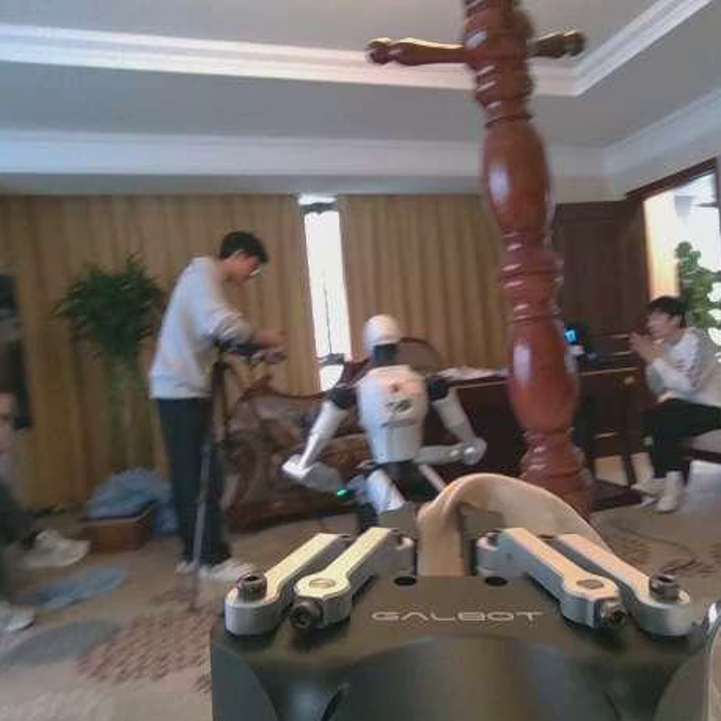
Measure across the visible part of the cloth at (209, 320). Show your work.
Actual span ≈ 57.0 cm
Opposite edges: (190, 397), (221, 275)
Span in the image = √((221 - 190)² + (397 - 275)²) = 126 px
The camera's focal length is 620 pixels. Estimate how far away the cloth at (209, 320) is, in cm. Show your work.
Distance from the camera = focal length × actual span / span in the image = 620 × 57.0 / 126 = 280.5 cm
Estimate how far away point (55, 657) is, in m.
2.143
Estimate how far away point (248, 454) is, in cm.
351.4
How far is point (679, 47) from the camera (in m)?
3.260
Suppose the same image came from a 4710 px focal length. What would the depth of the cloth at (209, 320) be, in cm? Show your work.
Distance from the camera = focal length × actual span / span in the image = 4710 × 57.0 / 126 = 2130.7 cm
